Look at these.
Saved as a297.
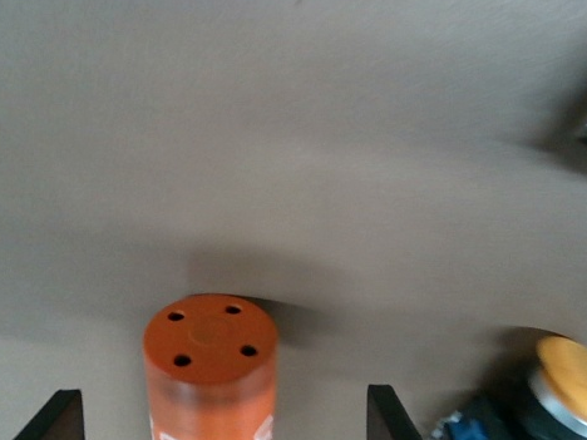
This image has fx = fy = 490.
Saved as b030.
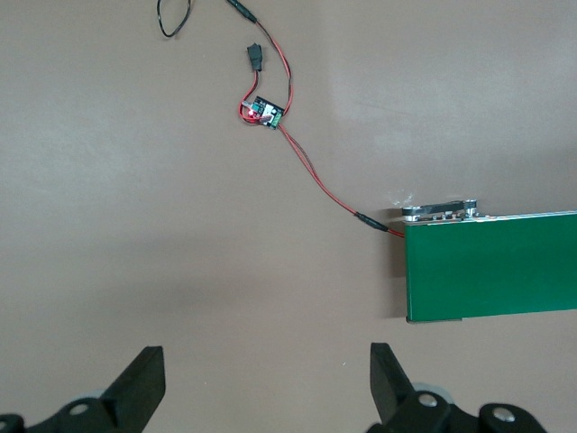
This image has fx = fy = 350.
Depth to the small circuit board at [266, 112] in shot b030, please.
around 0.546 m
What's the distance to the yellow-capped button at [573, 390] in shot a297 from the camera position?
around 0.172 m
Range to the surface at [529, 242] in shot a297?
around 0.174 m
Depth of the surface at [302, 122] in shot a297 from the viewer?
around 0.150 m
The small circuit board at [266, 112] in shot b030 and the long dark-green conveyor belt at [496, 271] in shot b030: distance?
around 0.424 m
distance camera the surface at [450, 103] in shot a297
around 0.150 m
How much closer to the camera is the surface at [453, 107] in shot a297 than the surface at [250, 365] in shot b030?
0.469 m
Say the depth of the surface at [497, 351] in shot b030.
around 0.609 m
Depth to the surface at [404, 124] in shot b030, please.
around 0.555 m
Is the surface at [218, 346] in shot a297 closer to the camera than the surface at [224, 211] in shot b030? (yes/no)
yes
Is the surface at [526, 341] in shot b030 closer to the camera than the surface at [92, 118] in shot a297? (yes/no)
no
